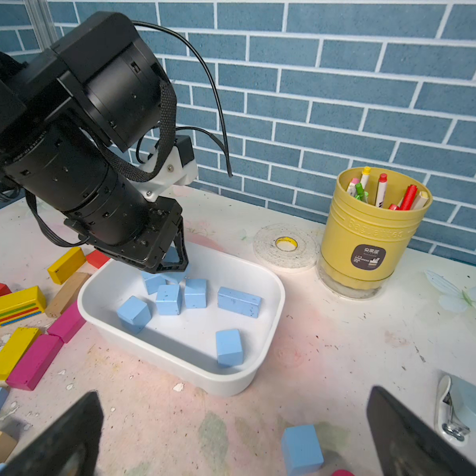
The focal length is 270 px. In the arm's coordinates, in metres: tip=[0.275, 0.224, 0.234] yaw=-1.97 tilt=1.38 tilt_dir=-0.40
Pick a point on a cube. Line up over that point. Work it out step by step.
Cube: at (229, 347)
Going straight down, the gripper lands: below the picture
Error right in the picture ≈ 0.000 m
Error up in the picture ≈ 0.144 m
Picture right, in the arm's axes = (cos(yaw), sin(yaw)) = (cos(-1.97), sin(-1.97)) = (-0.389, -0.921)
Picture up, in the arm's axes = (-sin(yaw), cos(yaw)) = (0.921, -0.389)
Move = error right * picture right + error up * picture up = 0.000 * (-0.389, -0.921) + 0.144 * (0.921, -0.389) = (0.133, -0.056) m
Goal = tip + move = (0.275, 0.224) + (0.133, -0.056) = (0.408, 0.168) m
Distance to move = sqrt(0.133^2 + (-0.056)^2) = 0.144 m
Lined up to begin with (within 0.02 m)? 0.144 >= 0.02, so no
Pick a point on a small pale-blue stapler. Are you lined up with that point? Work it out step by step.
Small pale-blue stapler: at (461, 405)
Going straight down, the gripper lands: below the picture
Error right in the picture ≈ 0.234 m
Error up in the picture ≈ 0.080 m
Picture right, in the arm's axes = (cos(yaw), sin(yaw)) = (cos(-1.97), sin(-1.97)) = (-0.389, -0.921)
Picture up, in the arm's axes = (-sin(yaw), cos(yaw)) = (0.921, -0.389)
Move = error right * picture right + error up * picture up = 0.234 * (-0.389, -0.921) + 0.080 * (0.921, -0.389) = (-0.017, -0.247) m
Goal = tip + move = (0.275, 0.224) + (-0.017, -0.247) = (0.258, -0.023) m
Distance to move = sqrt((-0.017)^2 + (-0.247)^2) = 0.248 m
Lined up (within 0.02 m)? 0.248 >= 0.02, so no
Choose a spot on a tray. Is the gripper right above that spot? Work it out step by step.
Tray: at (272, 288)
Going straight down, the gripper lands: below the picture
Error right in the picture ≈ 0.059 m
Error up in the picture ≈ 0.219 m
Picture right, in the arm's axes = (cos(yaw), sin(yaw)) = (cos(-1.97), sin(-1.97)) = (-0.389, -0.921)
Picture up, in the arm's axes = (-sin(yaw), cos(yaw)) = (0.921, -0.389)
Move = error right * picture right + error up * picture up = 0.059 * (-0.389, -0.921) + 0.219 * (0.921, -0.389) = (0.179, -0.140) m
Goal = tip + move = (0.275, 0.224) + (0.179, -0.140) = (0.454, 0.084) m
Distance to move = sqrt(0.179^2 + (-0.140)^2) = 0.227 m
Lined up (within 0.02 m)? 0.227 >= 0.02, so no
